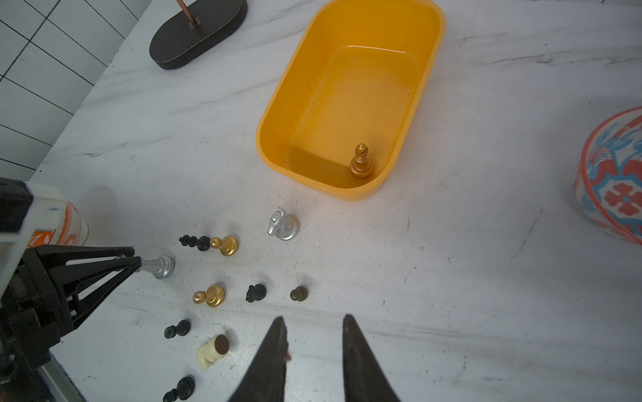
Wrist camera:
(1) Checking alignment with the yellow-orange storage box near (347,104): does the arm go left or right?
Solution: Right.
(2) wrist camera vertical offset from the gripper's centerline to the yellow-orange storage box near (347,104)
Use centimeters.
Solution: Up 5.9 centimetres.
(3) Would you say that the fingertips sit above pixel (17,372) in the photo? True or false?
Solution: True.
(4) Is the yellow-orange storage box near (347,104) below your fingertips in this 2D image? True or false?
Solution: False.
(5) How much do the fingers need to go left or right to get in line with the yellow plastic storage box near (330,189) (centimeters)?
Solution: Right 1.7 centimetres.
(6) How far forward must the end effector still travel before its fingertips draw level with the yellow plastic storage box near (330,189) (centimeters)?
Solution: 14.5 centimetres.
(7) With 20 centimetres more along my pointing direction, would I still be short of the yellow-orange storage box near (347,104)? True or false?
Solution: True.
